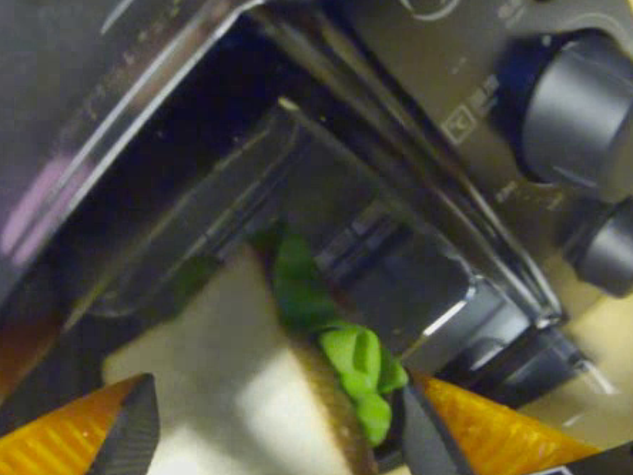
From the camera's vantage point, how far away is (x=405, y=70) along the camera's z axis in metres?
0.07

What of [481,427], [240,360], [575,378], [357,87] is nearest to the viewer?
[357,87]

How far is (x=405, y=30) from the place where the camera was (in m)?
0.06

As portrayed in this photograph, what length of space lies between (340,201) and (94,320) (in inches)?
7.98

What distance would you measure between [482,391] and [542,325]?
0.126 ft

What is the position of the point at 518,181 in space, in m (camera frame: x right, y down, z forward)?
(0.044, -0.013, 0.095)

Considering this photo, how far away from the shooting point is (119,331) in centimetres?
30.0

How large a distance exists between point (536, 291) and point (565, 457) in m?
0.06

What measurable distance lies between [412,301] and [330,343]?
0.08 m

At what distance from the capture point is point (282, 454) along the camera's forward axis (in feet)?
0.38

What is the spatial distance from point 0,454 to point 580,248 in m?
0.17

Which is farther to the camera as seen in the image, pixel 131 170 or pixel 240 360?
pixel 240 360

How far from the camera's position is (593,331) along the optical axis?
0.543 feet

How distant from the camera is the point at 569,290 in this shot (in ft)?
0.48

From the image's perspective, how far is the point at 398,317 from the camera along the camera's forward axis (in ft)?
0.67

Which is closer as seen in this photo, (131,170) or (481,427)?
(131,170)

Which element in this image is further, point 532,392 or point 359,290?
point 359,290

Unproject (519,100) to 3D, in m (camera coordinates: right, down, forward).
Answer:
(0.040, -0.029, 0.081)

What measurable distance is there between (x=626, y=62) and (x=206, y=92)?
3.42 inches

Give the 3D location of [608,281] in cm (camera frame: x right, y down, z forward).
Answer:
(9.1, 1.8, 12.6)

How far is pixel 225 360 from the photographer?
138 millimetres

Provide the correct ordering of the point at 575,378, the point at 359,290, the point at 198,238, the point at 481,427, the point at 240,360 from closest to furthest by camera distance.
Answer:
1. the point at 481,427
2. the point at 240,360
3. the point at 575,378
4. the point at 359,290
5. the point at 198,238

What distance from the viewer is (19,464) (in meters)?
0.08
